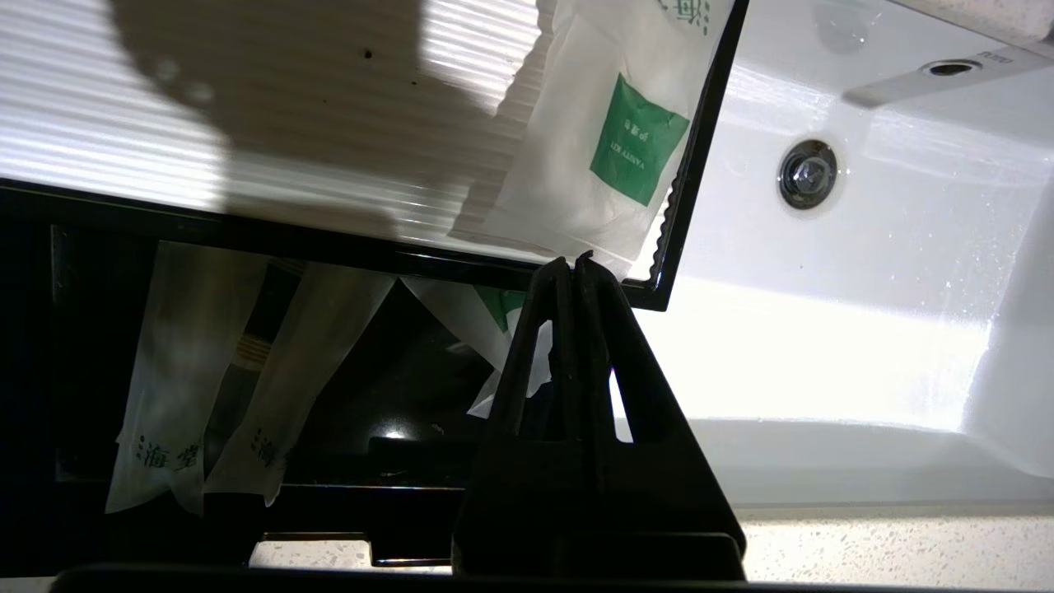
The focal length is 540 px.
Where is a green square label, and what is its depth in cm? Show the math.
Location: (642, 130)
Opposite edges: (610, 186), (652, 103)
Apparent size = sqrt((652 - 610)^2 + (186 - 103)^2) = 93 px
True size: about 3.0 cm
Depth = focal length * true size / apparent size = 540 * 3.0 / 93 = 17.4 cm
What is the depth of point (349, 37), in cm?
15.0
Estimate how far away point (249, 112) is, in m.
0.15
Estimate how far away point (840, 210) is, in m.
0.46
